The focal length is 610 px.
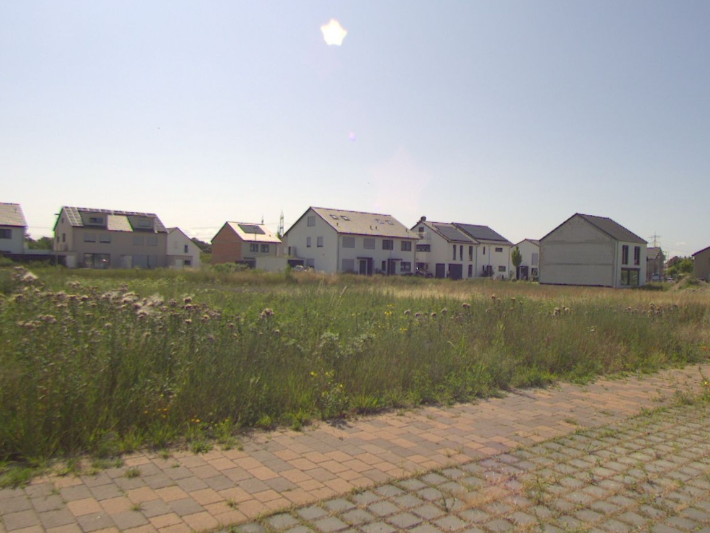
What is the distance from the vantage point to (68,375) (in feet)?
16.0

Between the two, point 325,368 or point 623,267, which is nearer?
point 325,368

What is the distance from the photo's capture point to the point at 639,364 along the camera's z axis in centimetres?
896

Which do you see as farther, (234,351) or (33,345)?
(234,351)

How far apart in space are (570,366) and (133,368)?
5761mm

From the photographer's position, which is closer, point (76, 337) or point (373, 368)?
point (76, 337)

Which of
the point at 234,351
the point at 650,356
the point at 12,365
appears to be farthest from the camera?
the point at 650,356

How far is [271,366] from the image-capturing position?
591 cm

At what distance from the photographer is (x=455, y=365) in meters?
7.23

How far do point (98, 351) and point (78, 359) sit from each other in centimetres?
16

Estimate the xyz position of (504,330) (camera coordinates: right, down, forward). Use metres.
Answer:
(2.19, 0.89, 8.80)

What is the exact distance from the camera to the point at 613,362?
8.68 meters

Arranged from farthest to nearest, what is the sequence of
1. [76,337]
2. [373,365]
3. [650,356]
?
[650,356]
[373,365]
[76,337]

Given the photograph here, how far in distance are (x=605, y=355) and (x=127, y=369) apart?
6710 mm

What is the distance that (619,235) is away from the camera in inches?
3007

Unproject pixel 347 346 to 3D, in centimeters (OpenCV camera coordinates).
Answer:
(-7, 82, 657)

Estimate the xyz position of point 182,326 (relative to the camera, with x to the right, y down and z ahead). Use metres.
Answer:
(-1.74, 0.59, 6.39)

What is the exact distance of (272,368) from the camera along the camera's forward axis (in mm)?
5902

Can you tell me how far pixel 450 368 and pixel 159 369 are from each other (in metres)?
3.21

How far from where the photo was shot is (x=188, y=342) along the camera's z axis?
6.27 metres

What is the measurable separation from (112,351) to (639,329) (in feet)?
27.4

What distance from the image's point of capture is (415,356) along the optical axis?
701 centimetres

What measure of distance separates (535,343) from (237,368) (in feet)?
14.5
